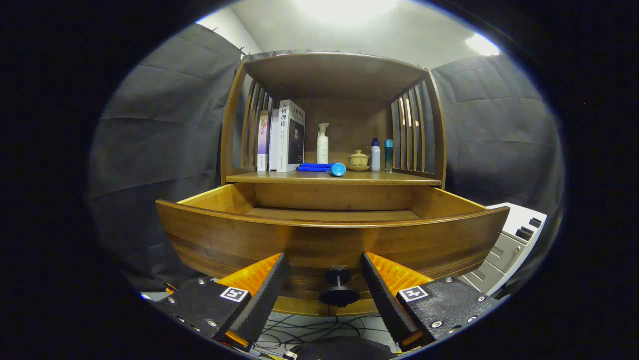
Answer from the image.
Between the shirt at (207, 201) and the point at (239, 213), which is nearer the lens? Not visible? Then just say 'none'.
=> none
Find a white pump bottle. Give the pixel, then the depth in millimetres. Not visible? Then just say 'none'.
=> (323, 145), 566 millimeters
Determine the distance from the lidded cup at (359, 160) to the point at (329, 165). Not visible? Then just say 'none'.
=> 111 millimeters
